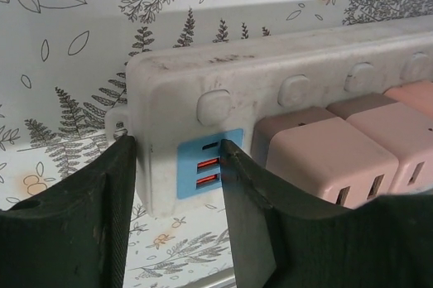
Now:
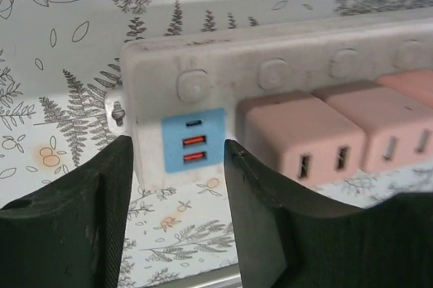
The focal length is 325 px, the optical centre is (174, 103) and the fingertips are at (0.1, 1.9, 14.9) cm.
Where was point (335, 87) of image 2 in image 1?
[349, 101]
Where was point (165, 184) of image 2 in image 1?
[175, 211]
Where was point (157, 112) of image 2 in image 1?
[174, 138]
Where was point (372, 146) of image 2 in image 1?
[402, 171]
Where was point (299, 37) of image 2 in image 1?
[322, 52]
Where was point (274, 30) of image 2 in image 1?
[293, 42]
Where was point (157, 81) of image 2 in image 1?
[177, 104]
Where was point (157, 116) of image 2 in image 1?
[173, 142]
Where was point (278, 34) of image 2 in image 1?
[301, 48]
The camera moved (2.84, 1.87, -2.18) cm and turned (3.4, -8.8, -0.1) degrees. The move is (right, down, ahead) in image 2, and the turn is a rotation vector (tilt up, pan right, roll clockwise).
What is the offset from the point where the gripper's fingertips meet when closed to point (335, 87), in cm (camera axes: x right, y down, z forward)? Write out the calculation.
In image 1: (349, 101)
Lens distortion: small
With the camera's turn undone = (349, 101) rotated by (-3.4, 8.8, 0.1) degrees = (420, 122)
Disparity in x = 420 - 335 = 85 px
Pixels from centre = 420 - 174 = 246 px
Depth = (focal length * move right - pixels from centre * move ahead) / disparity = (325 * 2.84 - 246 * (-2.18)) / 85 = (923 - (-536.28)) / 85 = 1459.28 / 85 = 17.2 cm
Right of the camera = (x - centre x) * depth / focal length = (335 - 174) * 17.2 / 325 = 8.5 cm
Down from the camera = (y - centre y) * depth / focal length = (87 - 103) * 17.2 / 325 = -0.8 cm
Offset = (right, down, depth) - fingertips = (8.5, -0.8, 17.2) - (0.1, 1.9, 14.9) = (8.4, -2.7, 2.3) cm
Between the fingers? no
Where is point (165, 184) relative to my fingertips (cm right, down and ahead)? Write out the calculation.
In image 1: (175, 211)
Lens distortion: small
With the camera's turn undone = (175, 211) rotated by (-3.4, 8.8, 0.1) degrees = (226, 234)
Disparity in x = 226 - 165 = 61 px
Pixels from centre = 226 - 174 = 52 px
Depth = (focal length * move right - pixels from centre * move ahead) / disparity = (325 * 2.84 - 52 * (-2.18)) / 61 = (923 - (-113.36)) / 61 = 1036.36 / 61 = 17.0 cm
Right of the camera = (x - centre x) * depth / focal length = (165 - 174) * 17.0 / 325 = -0.5 cm
Down from the camera = (y - centre y) * depth / focal length = (184 - 103) * 17.0 / 325 = 4.2 cm
Offset = (right, down, depth) - fingertips = (-0.5, 4.2, 17.0) - (0.1, 1.9, 14.9) = (-0.6, 2.3, 2.1) cm
Between the fingers? no
